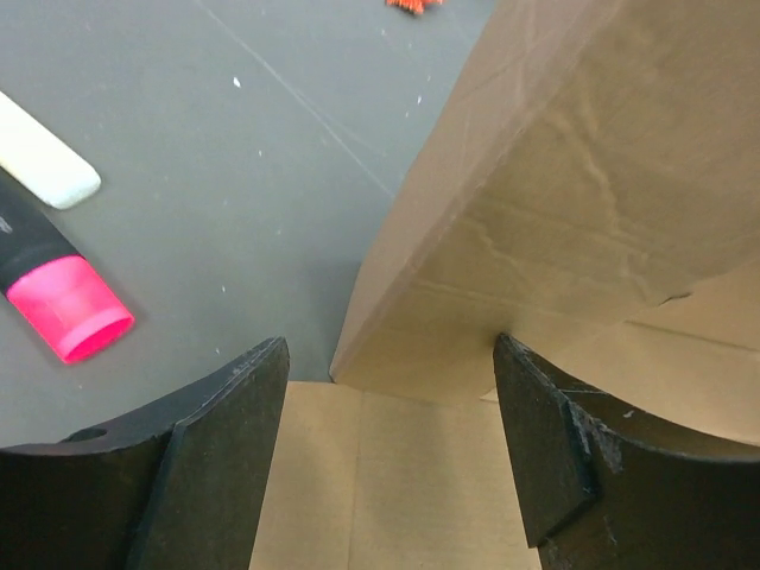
Please say if the cardboard seen at [578, 195] is on the left or right of the tool. Tell me briefly.
Right, no doubt.

